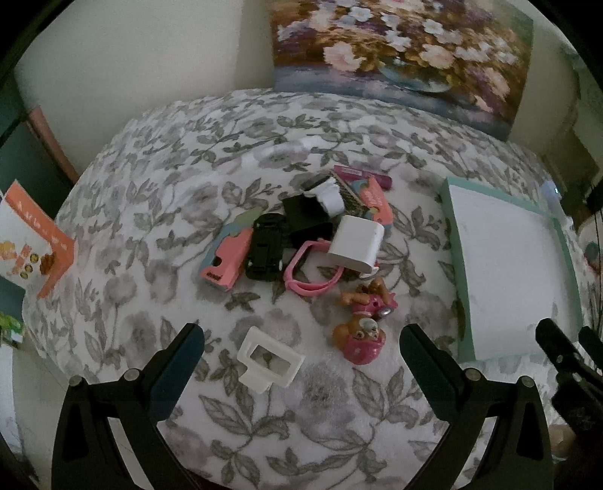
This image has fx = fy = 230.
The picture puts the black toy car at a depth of 22.3 centimetres.
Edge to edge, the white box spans 4.2 centimetres.
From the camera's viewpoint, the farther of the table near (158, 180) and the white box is the table.
